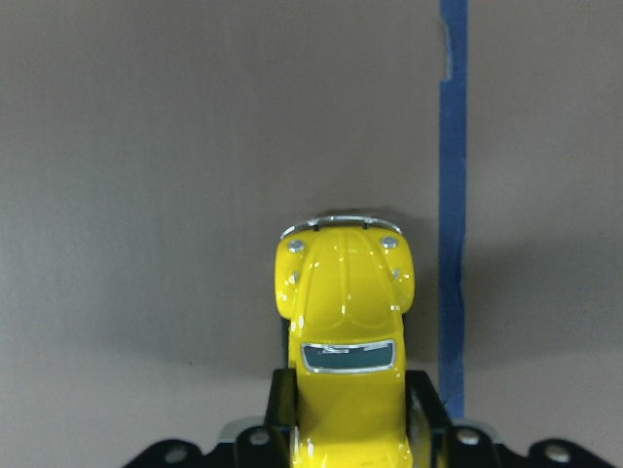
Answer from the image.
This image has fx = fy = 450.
Guess how far point column 576, row 347 is from the lens. Use a full sentence. Point column 576, row 347 sits 17.8 centimeters from the camera.
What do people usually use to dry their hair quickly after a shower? A hair dryer
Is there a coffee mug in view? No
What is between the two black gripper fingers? A yellow toy car is between the gripper fingers.
Point column 375, row 300: more than 35 centimeters from the lens or not? Yes or no? No.
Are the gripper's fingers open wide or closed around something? Closed around something
